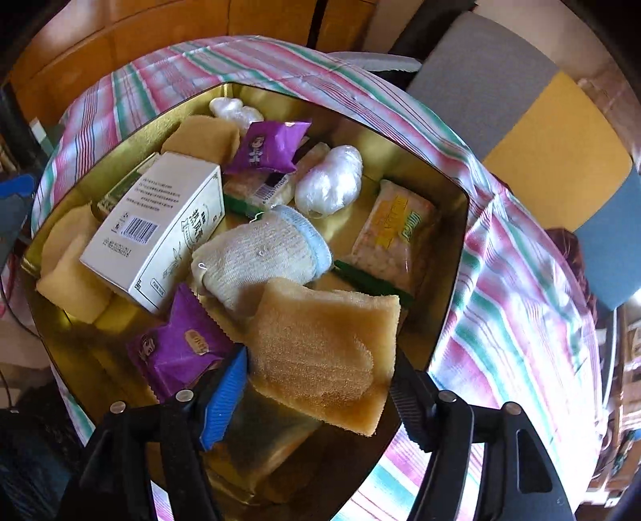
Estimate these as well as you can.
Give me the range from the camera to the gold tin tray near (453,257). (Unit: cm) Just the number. 14.8
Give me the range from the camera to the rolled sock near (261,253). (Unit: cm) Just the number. 12.8
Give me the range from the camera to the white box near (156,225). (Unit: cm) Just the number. 11.2
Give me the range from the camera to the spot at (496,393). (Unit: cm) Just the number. 16.9
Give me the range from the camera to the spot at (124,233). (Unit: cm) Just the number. 10.7
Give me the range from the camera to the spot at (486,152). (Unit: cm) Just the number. 58.0
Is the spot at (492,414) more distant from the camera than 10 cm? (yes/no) no
